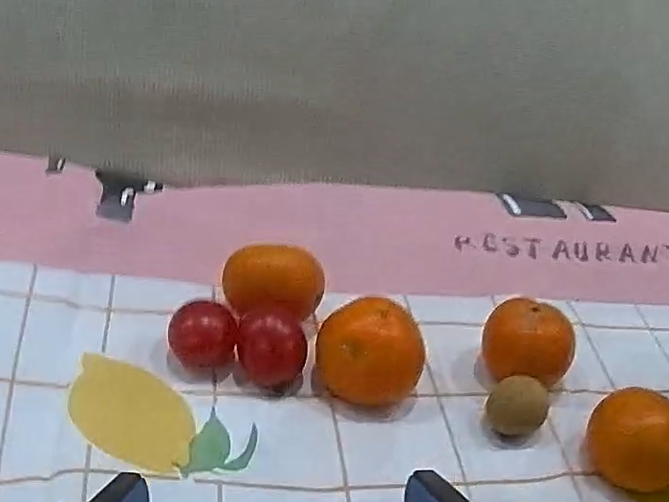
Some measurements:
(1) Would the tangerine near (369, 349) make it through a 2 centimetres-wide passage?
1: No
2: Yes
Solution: 1
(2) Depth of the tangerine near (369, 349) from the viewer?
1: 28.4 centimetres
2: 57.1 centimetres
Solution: 1
